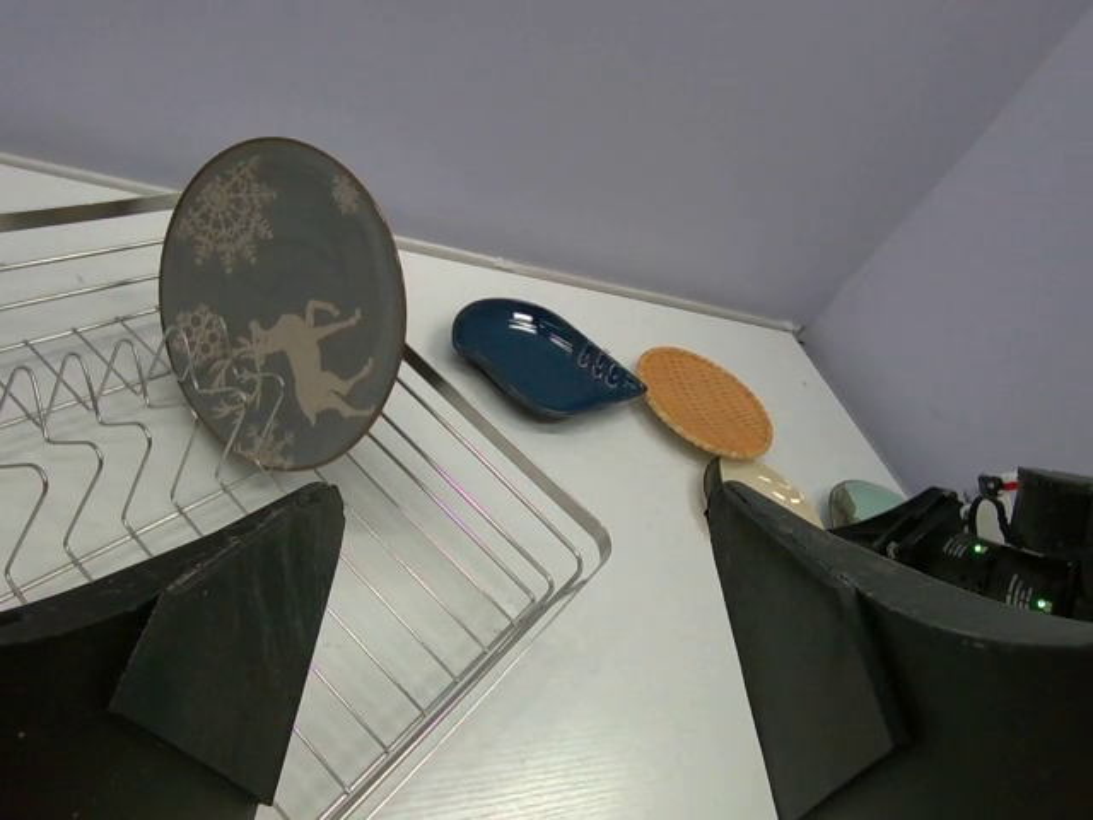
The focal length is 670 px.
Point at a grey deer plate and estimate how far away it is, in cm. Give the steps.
Position in the image: (282, 291)
Edge pixels: (252, 140), (314, 465)
Apparent span = sqrt((314 - 252)**2 + (465 - 140)**2) = 331 px
Real span ~ 20.8 cm
Distance = focal length * real span / apparent span = 670 * 20.8 / 331 = 42.1 cm
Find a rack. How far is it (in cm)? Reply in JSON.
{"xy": [468, 550], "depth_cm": 50.3}
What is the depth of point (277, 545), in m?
0.114
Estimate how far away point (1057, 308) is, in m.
0.791
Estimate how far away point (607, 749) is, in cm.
45.0
